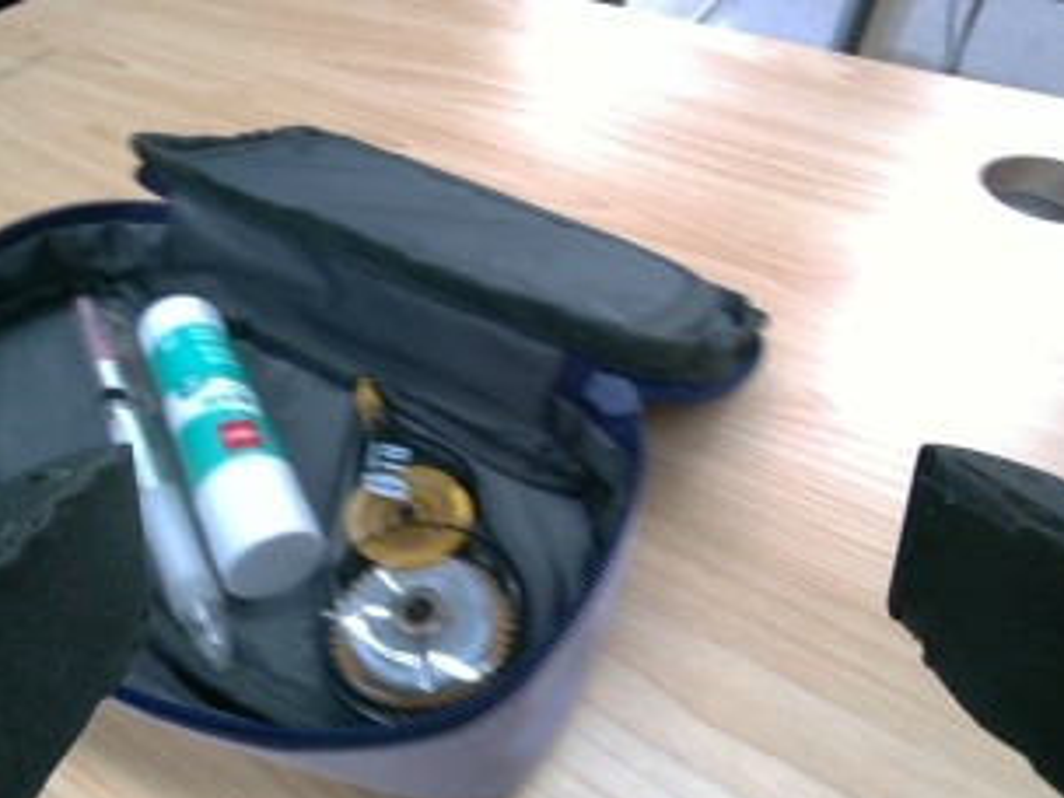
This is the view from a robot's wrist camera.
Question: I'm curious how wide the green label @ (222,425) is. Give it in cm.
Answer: 2.3cm wide.

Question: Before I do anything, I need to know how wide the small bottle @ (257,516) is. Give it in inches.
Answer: 0.9in or so.

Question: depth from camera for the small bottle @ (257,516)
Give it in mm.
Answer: Roughly 179mm.

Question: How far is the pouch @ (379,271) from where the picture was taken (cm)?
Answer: About 21.6cm.

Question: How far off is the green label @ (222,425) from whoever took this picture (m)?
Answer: The depth is 0.197m.

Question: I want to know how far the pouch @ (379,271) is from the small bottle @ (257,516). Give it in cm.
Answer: It's about 7.8cm.

